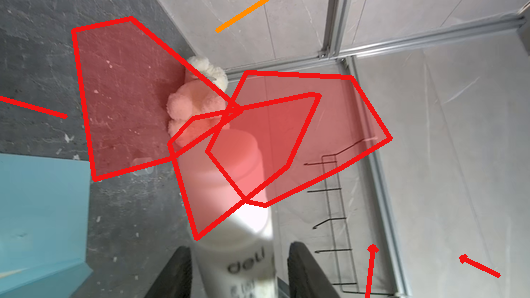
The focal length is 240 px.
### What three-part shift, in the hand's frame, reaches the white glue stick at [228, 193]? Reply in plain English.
To get to the white glue stick at [228, 193]: 0.002 m to the left, 0.046 m up and 0.015 m back.

